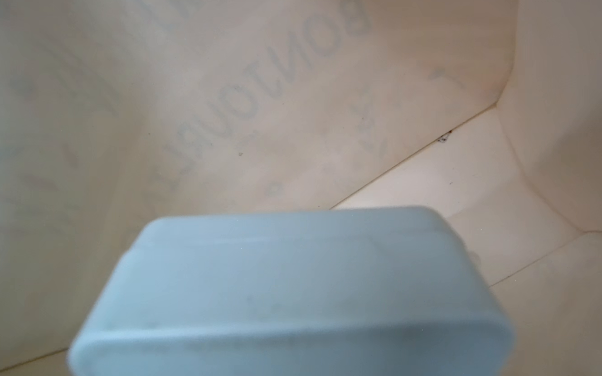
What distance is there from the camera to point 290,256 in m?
0.059

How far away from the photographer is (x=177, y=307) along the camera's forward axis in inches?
2.03

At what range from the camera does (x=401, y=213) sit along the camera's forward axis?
69 mm

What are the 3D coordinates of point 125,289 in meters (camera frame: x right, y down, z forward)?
(-0.032, 0.017, 0.054)

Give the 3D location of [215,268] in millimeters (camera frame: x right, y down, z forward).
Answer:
(-16, 14, 57)

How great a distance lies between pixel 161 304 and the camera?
0.171 ft

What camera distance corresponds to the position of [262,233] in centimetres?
6.3

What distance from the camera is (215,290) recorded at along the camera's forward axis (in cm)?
5.4

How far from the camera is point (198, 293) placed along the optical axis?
5.3cm

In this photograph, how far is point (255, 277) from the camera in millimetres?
55

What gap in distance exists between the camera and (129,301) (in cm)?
5.2
